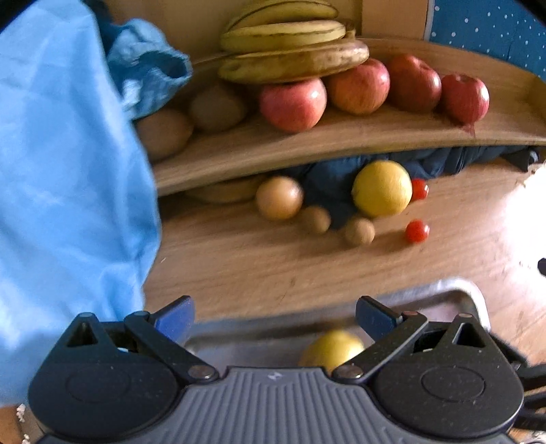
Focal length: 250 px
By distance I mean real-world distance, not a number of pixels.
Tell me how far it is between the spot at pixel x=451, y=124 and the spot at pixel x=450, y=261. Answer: ~15.3 cm
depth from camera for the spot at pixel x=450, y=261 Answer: ~21.1 cm
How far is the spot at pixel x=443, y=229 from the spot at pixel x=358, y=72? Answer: ~18.1 cm
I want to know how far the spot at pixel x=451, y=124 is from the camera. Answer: ~21.4 cm
